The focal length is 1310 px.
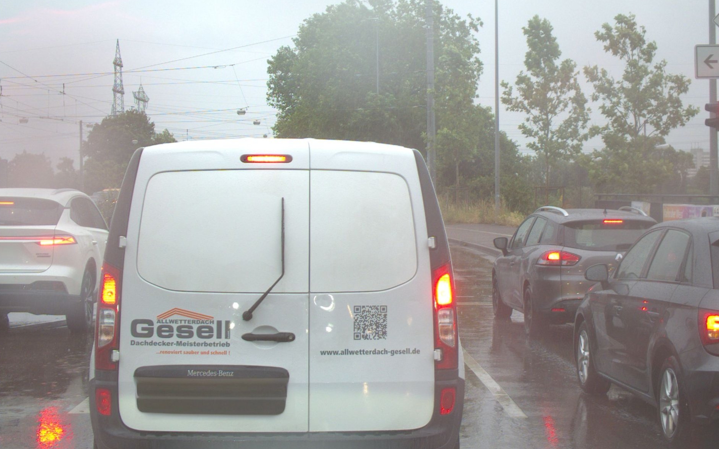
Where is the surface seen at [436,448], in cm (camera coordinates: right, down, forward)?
(34, 98, 575)

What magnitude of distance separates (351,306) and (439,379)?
505 mm

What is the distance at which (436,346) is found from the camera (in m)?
5.84

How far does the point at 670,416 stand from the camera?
7804mm

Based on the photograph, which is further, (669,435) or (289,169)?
(669,435)

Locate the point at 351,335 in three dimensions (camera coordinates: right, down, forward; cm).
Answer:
(-3, 49, 577)

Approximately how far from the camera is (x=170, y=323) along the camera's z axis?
19.0 feet

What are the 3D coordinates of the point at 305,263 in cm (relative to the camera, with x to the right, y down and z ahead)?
(-24, 17, 576)

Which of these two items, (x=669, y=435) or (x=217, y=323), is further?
(x=669, y=435)

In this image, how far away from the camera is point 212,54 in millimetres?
5758

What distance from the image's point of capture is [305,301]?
577 cm

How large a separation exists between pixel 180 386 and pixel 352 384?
0.76 m

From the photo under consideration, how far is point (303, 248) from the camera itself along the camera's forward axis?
5.76 meters

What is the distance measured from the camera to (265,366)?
18.8 feet

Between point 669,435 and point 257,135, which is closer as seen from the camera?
point 257,135

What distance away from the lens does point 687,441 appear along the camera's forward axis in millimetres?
7289

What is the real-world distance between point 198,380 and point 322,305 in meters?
0.64

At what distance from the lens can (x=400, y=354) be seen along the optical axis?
5.78 m

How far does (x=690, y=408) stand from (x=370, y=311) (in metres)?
2.75

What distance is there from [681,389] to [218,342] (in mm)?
3307

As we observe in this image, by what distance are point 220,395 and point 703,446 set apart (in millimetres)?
2995
